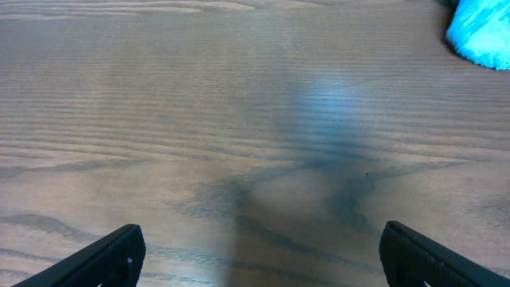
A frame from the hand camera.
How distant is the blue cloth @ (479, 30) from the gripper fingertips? 25.6 centimeters.
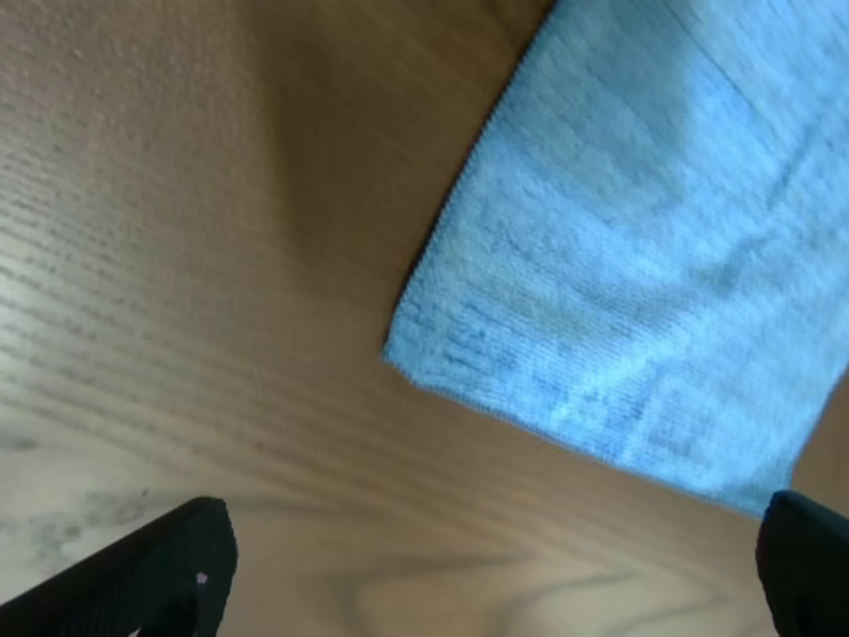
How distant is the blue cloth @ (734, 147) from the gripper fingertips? 23.8 centimeters.
